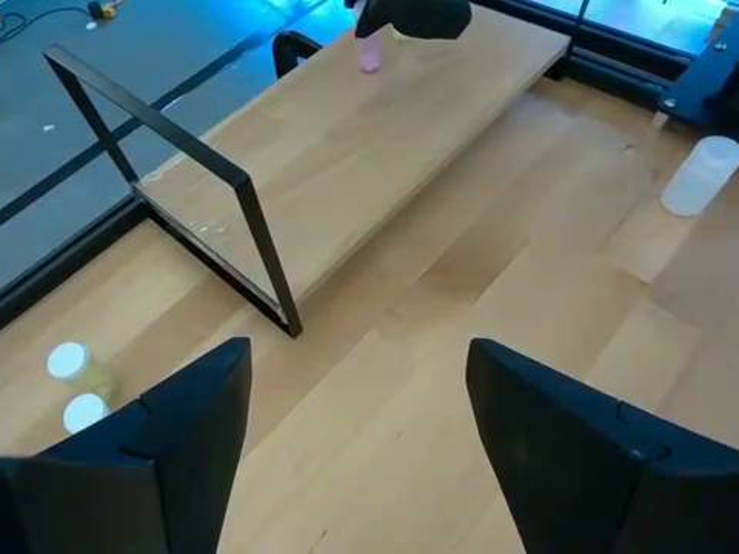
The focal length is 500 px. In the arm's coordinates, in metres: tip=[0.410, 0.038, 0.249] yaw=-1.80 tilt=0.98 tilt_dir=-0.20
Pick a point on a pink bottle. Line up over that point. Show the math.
Pink bottle: at (370, 57)
Where the gripper would land: (349, 545)
Error right in the image ≈ 0.039 m
Error up in the image ≈ 0.413 m
Image right, in the arm's axes = (cos(yaw), sin(yaw)) = (cos(-1.80), sin(-1.80)) = (-0.227, -0.974)
Image up, in the arm's axes = (-sin(yaw), cos(yaw)) = (0.974, -0.227)
Move = error right × image right + error up × image up = 0.039 × (-0.227, -0.974) + 0.413 × (0.974, -0.227) = (0.393, -0.132) m
New position = tip + move = (0.410, 0.038) + (0.393, -0.132) = (0.803, -0.094) m
Distance to move = √(0.393² + (-0.132)²) = 0.415 m
Lined up before moving (within 0.02 m)? 0.415 ≥ 0.02, so no
